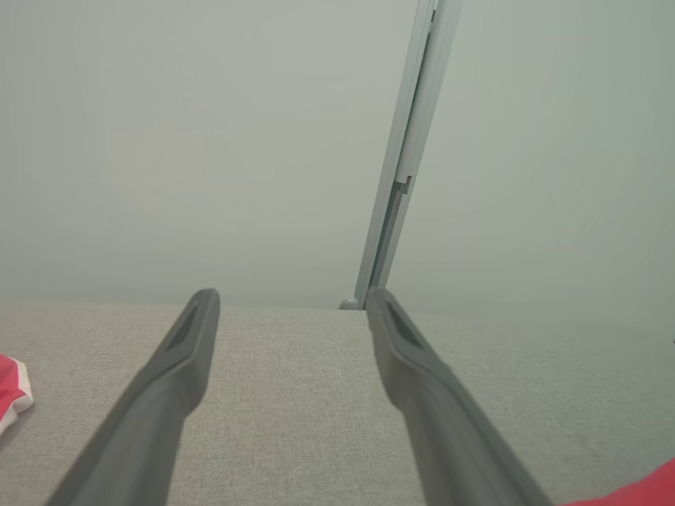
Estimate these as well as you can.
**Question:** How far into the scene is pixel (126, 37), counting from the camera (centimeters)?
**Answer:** 50.6 cm.

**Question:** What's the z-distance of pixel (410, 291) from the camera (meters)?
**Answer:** 0.814 m.

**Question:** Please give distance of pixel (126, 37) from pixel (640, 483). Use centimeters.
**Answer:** 72.8 cm.

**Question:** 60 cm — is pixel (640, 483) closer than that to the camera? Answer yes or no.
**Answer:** Yes.

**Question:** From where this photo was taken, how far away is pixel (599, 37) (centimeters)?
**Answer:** 70.7 cm.

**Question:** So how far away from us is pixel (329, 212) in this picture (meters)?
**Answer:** 0.692 m.

